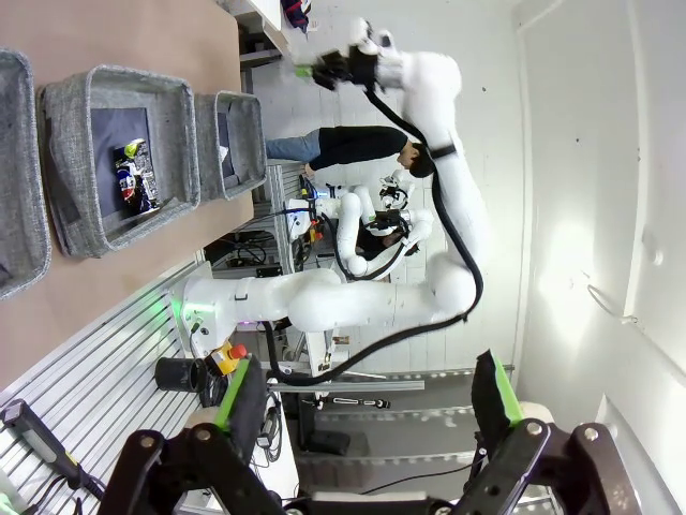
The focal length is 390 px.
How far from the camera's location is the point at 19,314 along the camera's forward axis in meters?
0.318

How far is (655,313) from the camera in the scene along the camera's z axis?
62.80 inches

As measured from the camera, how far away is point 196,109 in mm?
668

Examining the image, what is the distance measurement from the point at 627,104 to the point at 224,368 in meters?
2.331

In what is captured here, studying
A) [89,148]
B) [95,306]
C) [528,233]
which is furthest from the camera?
[528,233]

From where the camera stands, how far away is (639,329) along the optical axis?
1.751 metres

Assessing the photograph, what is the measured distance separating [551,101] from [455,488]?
10.708 feet

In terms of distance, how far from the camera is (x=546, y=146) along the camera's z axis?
115.52 inches

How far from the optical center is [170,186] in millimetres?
628

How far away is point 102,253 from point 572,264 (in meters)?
3.015

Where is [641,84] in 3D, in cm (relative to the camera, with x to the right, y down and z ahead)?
(153.1, -93.4, 143.8)

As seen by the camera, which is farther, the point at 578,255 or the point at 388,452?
the point at 388,452

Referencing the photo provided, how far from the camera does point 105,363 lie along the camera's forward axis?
63.1 cm

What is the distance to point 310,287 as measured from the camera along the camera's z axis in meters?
0.897

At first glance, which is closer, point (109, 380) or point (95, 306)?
point (95, 306)

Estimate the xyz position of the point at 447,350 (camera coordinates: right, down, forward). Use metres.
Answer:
(1.102, 0.935, 4.087)

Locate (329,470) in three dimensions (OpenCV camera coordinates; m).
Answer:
(-0.146, 1.788, 3.065)

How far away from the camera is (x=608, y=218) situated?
6.750 ft

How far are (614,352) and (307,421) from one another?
2284mm

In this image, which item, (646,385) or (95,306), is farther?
(646,385)

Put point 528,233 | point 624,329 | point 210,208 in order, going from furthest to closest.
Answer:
point 528,233, point 624,329, point 210,208

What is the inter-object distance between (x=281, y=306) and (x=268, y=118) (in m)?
3.087

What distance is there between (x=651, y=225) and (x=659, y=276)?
0.270 m
